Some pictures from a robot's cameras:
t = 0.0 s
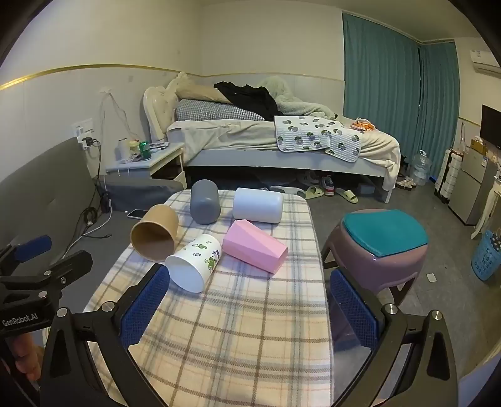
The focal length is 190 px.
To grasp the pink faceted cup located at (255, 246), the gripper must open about 6.1 centimeters.
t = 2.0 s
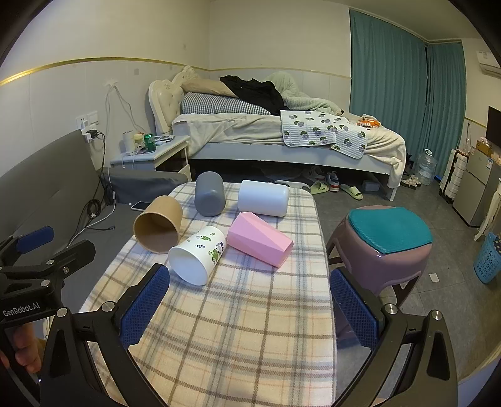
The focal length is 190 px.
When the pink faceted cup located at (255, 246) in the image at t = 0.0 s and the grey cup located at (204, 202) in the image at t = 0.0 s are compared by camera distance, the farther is the grey cup.
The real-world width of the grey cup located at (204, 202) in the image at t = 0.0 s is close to 6.5 centimeters.
